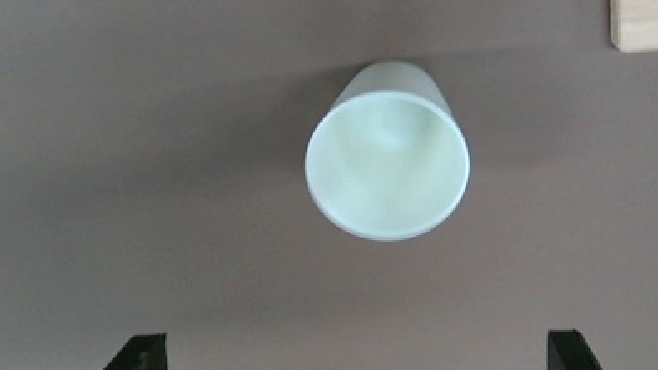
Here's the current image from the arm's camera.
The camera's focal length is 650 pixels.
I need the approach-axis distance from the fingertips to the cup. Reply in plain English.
Around 21.8 centimetres to go.

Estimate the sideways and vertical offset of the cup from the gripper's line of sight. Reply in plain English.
Shift 0.7 centimetres right and 2.6 centimetres up.

